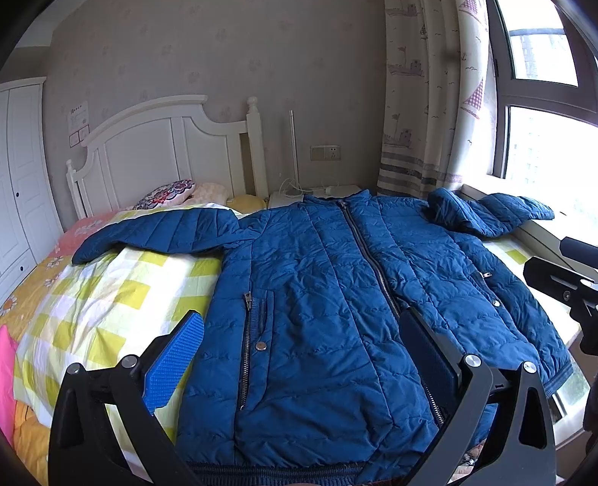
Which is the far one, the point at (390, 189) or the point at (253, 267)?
point at (390, 189)
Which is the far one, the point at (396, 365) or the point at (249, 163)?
point at (249, 163)
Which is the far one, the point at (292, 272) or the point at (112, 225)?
point at (112, 225)
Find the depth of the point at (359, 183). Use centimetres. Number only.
137.6
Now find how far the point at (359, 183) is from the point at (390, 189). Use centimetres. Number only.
32.5
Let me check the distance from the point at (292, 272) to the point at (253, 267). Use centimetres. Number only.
7.3
